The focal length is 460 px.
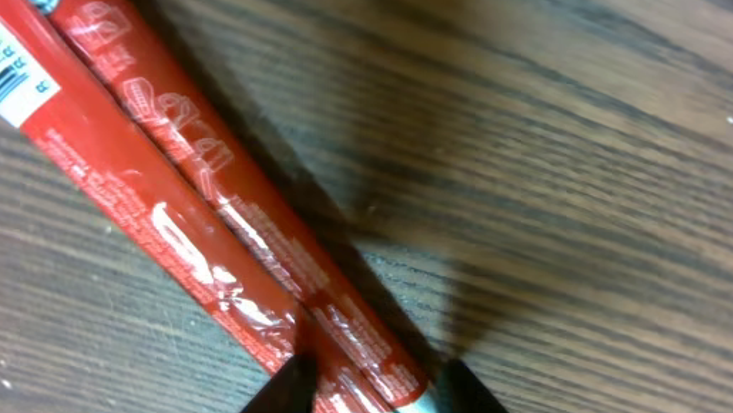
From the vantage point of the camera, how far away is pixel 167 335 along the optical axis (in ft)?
0.348

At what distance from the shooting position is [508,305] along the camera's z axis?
0.095m

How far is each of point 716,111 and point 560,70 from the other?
2.7 cm

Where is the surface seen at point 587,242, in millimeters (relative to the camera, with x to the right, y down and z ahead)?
(42, 7, 87)

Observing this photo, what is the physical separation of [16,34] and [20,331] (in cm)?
7.2

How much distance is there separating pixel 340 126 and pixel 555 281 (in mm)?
52

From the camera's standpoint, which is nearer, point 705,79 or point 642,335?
point 705,79

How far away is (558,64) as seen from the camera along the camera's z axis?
0.240 ft

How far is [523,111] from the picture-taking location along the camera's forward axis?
7.7cm

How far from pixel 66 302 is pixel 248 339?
4.6 centimetres

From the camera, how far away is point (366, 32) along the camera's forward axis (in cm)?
7.4

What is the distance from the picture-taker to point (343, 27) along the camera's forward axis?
74mm

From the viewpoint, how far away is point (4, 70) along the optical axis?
0.239ft

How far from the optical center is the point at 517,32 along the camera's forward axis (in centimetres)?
7.2

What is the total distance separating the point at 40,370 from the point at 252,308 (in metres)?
0.068

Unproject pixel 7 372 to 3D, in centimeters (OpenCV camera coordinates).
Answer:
(-8.9, 4.1, 11.6)

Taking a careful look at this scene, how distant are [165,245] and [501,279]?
0.064m

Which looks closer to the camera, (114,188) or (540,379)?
(114,188)

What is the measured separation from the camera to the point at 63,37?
7.2 cm

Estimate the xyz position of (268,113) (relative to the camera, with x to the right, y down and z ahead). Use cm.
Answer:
(-1.7, -1.6, 8.1)
